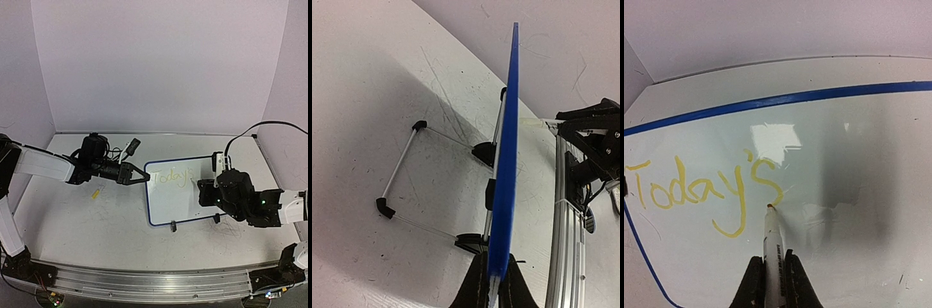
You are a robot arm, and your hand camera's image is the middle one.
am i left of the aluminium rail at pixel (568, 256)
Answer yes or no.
Yes
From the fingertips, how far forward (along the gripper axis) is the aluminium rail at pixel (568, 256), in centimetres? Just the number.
20
